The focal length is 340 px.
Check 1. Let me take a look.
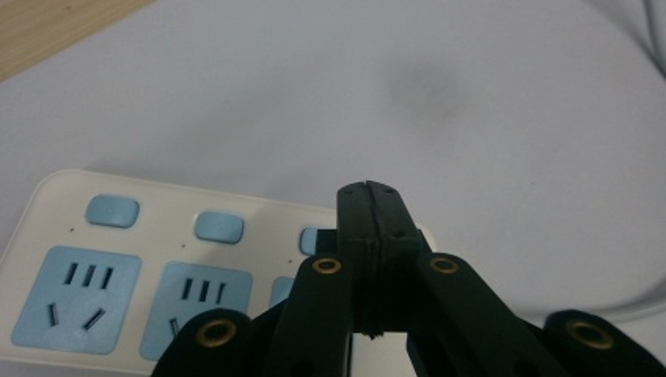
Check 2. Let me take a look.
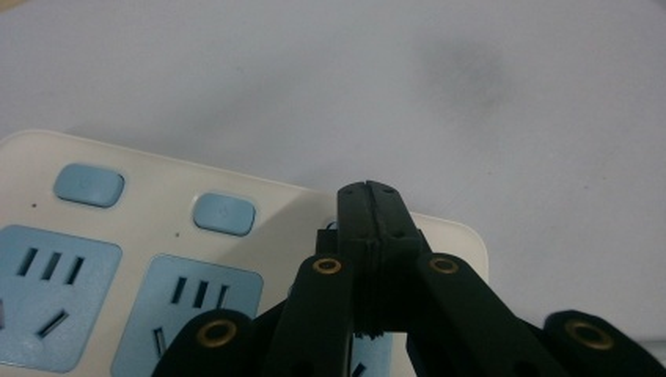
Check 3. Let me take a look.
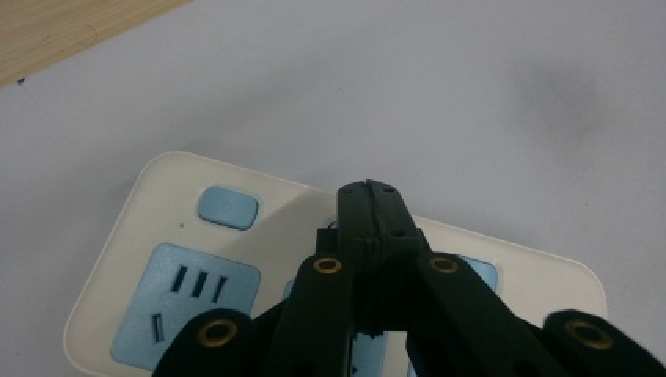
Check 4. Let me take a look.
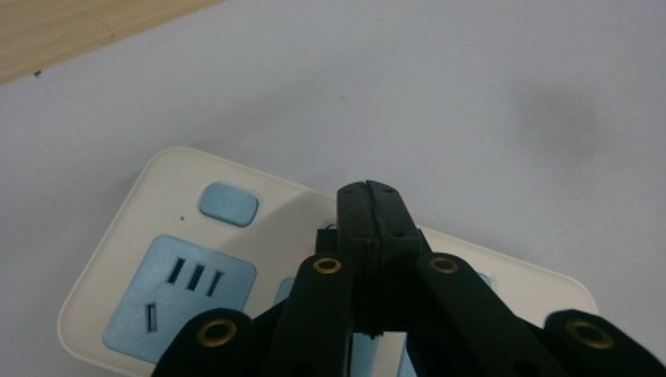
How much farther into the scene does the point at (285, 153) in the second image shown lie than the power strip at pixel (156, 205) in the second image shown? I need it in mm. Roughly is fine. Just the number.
46
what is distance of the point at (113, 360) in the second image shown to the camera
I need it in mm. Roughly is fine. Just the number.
91
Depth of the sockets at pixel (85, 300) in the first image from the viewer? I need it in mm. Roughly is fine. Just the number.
122
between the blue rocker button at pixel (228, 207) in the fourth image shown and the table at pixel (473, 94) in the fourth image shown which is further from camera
table
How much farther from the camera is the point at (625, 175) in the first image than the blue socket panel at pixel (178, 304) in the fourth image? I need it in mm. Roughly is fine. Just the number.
112
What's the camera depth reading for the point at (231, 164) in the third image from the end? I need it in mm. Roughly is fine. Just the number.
147
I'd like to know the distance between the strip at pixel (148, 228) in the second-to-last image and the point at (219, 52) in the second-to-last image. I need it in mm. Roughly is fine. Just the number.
99
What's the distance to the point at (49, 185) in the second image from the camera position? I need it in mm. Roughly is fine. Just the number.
103
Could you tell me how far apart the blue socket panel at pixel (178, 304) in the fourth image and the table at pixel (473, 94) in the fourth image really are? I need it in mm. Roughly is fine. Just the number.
171
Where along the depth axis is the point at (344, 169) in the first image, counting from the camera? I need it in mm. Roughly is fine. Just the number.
188
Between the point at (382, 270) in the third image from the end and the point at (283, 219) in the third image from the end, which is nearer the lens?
point at (382, 270) in the third image from the end
